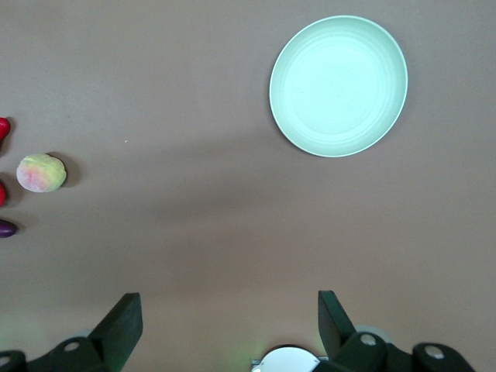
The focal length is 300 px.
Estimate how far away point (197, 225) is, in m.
0.622
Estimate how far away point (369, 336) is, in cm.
10.4
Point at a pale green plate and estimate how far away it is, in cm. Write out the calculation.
Position in the image: (339, 77)
Opposite edges: (338, 16), (338, 156)
Span in pixels = 156 - 16 = 140 px
Physical span ≈ 22.4 cm
Distance = focal length · physical span / span in pixels = 300 · 22.4 / 140 = 48.0 cm
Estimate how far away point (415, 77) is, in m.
0.501
